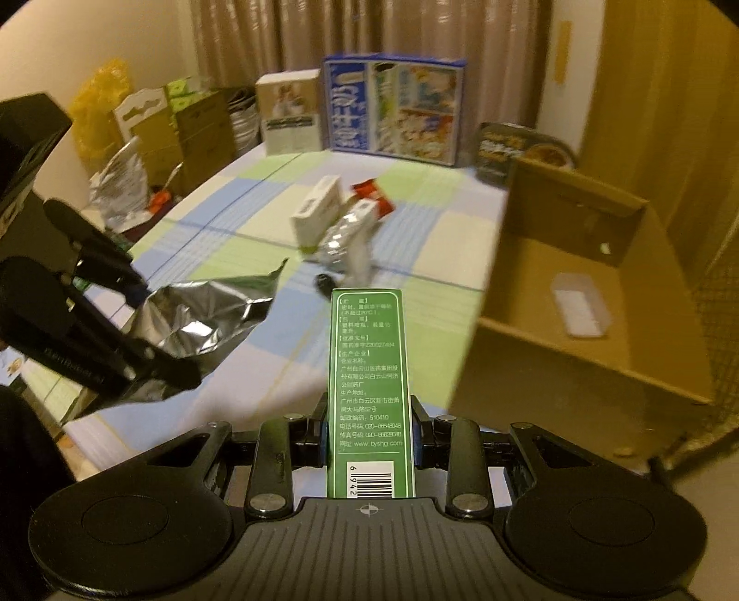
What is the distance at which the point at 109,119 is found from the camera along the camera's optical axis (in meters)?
0.98

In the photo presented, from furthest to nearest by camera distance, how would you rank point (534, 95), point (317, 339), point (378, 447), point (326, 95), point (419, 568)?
point (534, 95)
point (326, 95)
point (317, 339)
point (378, 447)
point (419, 568)

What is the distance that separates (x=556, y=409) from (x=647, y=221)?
323mm

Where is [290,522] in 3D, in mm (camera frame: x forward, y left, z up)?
(53, 14, -36)

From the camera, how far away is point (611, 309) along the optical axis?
0.38m

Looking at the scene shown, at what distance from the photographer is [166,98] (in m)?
1.13

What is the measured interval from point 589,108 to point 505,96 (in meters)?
0.80

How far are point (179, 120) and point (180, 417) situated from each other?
1.15 m

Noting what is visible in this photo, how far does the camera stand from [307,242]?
43.2cm

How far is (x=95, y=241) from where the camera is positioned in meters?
0.21

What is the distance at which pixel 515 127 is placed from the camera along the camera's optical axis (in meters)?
0.51

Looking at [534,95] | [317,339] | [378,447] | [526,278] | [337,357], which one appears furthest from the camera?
[534,95]

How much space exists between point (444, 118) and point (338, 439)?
0.63 metres

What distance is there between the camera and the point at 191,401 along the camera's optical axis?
0.32 m

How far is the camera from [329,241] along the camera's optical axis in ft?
1.36

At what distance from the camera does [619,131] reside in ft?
1.65

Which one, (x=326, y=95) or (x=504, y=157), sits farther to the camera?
(x=326, y=95)

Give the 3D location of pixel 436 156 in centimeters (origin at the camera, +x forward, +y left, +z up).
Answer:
(62.6, -13.7, 32.2)

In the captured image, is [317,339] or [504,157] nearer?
[317,339]

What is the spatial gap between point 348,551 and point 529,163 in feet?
1.57

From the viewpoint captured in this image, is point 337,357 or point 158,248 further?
point 158,248

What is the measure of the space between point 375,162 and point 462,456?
676mm

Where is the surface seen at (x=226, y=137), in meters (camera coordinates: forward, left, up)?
(1.282, 0.619, 0.794)
